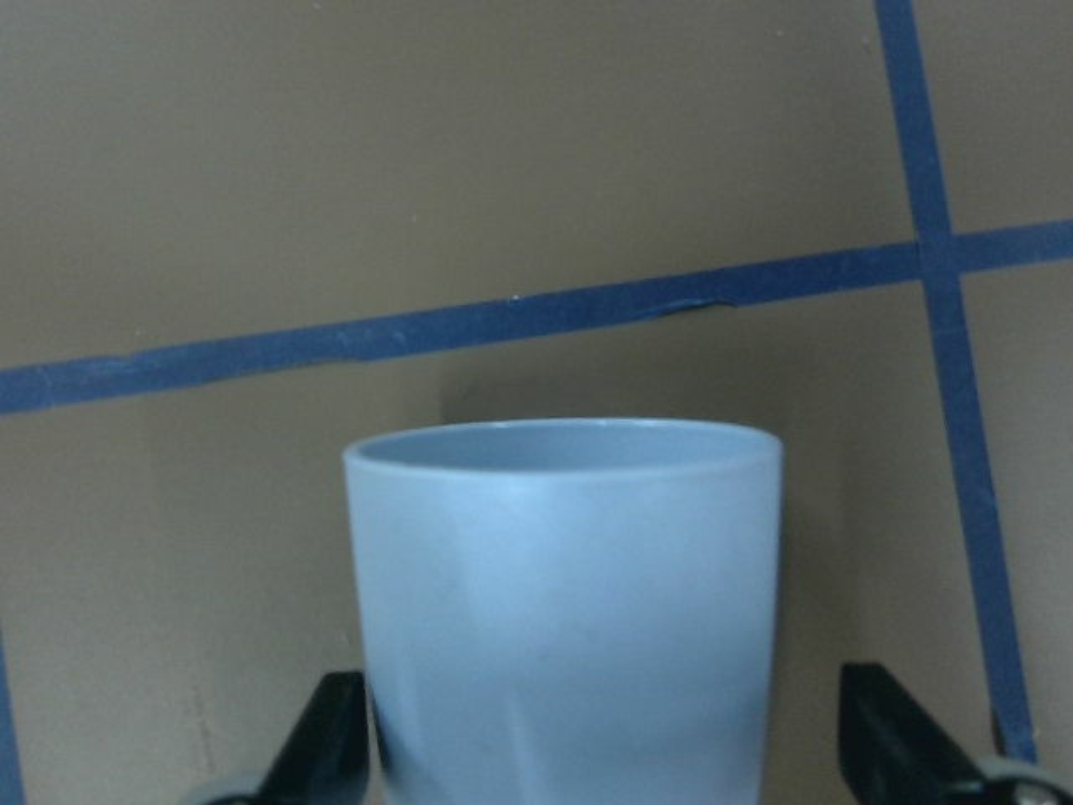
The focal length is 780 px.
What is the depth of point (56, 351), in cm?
17.3
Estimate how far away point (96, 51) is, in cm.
17.6
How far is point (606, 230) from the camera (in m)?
0.185
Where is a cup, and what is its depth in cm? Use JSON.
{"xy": [567, 577], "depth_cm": 11.9}
